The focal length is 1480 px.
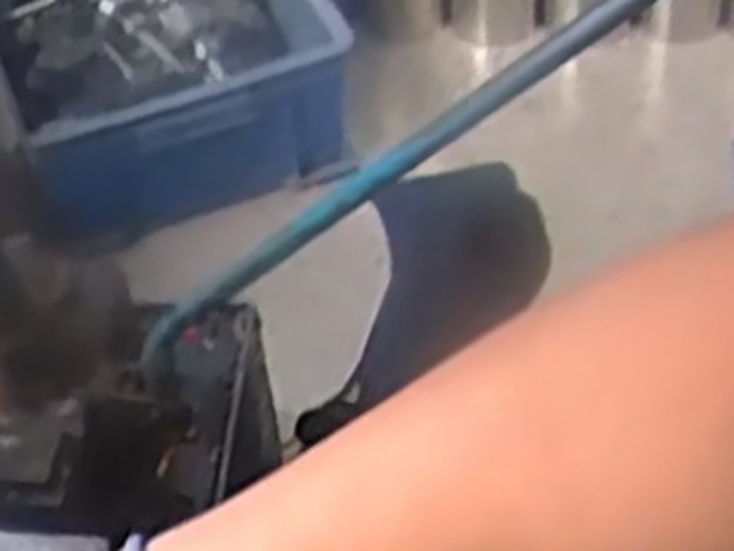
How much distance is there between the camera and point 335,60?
47.62 inches

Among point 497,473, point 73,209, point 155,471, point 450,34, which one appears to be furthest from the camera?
point 450,34

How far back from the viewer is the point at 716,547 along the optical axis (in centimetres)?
46.2

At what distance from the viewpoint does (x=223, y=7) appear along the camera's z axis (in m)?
1.28

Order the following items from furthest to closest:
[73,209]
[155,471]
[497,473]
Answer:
[73,209] → [155,471] → [497,473]

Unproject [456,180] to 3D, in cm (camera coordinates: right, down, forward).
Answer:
(4.9, -5.2, 81.0)

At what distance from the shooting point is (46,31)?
1.31 metres

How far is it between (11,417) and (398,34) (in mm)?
715

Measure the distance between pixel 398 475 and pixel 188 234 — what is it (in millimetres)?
823

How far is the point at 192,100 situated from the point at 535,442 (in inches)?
33.02

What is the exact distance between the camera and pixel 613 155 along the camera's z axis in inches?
51.74

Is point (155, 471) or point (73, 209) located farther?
point (73, 209)

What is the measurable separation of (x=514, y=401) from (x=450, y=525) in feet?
0.14

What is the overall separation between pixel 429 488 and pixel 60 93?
0.96 meters

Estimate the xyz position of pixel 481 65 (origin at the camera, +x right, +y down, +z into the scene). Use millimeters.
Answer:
(106, -194, 1367)

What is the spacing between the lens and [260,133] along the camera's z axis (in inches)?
48.55

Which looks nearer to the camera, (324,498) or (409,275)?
(324,498)

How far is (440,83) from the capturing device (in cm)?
137.5

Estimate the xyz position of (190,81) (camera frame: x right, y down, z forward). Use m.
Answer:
(-0.156, -0.171, 1.309)

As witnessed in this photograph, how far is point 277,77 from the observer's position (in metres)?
1.23

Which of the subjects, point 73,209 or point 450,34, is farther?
point 450,34

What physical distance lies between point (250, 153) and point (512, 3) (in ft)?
0.98

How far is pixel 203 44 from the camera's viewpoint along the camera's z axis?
4.217 feet
